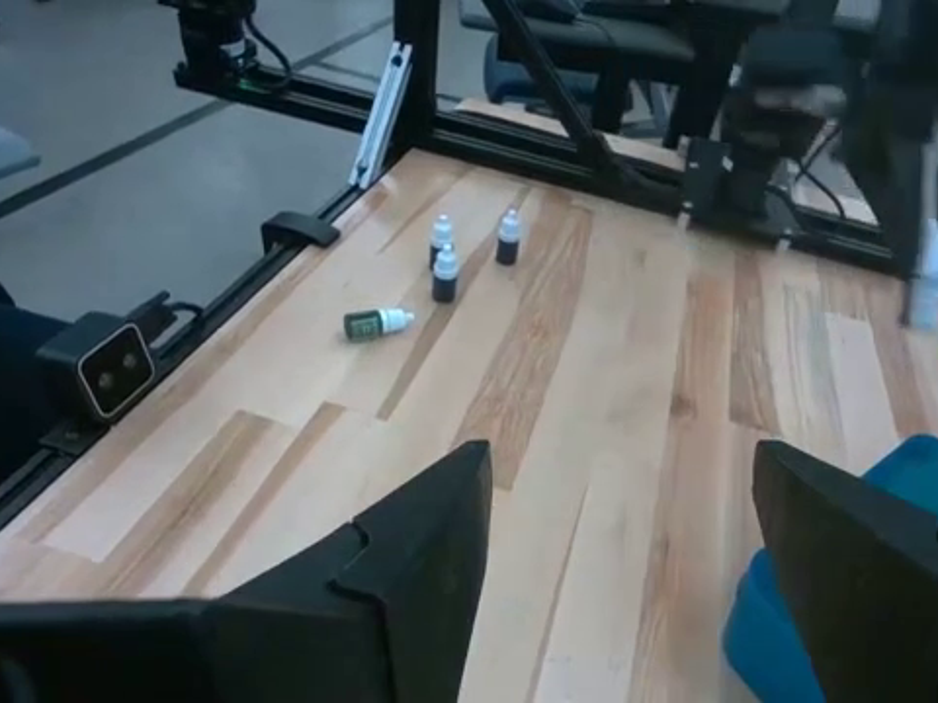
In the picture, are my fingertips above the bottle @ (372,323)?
No.
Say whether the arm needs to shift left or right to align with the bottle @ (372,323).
It's left for the bottle @ (372,323).
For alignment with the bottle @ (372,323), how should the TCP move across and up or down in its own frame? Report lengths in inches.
Go 5.7 inches left and 3.2 inches down.
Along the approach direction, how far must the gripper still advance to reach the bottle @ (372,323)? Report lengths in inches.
13.1 inches forward.
